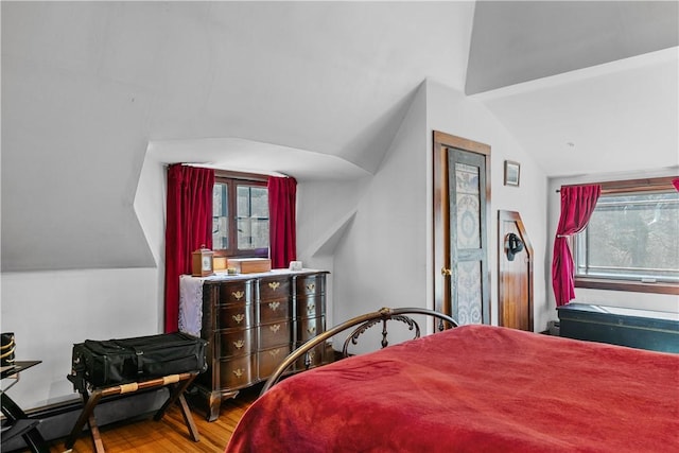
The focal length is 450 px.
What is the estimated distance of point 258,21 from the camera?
8.17 feet

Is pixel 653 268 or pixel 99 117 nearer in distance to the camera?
pixel 99 117

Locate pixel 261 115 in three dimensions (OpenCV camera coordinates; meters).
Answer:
(-0.51, -0.73, 2.96)

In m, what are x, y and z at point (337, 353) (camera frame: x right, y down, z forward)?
(-0.02, 1.26, 4.44)

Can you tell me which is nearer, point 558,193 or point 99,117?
point 99,117

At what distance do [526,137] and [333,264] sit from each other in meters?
2.37

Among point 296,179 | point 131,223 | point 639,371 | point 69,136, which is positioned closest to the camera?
point 639,371

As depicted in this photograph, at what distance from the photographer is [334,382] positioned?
1569 mm

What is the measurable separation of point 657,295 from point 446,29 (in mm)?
3474

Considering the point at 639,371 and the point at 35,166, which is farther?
the point at 35,166

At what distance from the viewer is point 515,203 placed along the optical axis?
15.6ft

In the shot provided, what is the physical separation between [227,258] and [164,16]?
86.5 inches

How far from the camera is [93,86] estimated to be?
2.26m

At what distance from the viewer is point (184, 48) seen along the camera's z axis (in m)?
2.37

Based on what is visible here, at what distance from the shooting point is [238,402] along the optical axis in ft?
11.5

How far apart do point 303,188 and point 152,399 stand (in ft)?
7.63

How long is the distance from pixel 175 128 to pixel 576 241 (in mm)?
4553

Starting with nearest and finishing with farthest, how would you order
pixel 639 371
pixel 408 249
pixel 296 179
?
pixel 639 371, pixel 408 249, pixel 296 179

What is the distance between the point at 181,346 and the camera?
284cm

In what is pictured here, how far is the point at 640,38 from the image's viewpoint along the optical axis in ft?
9.78

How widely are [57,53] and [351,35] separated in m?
1.67

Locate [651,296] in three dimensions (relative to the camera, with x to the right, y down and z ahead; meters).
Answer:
(3.19, 0.72, 4.59)

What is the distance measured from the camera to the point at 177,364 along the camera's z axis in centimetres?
278
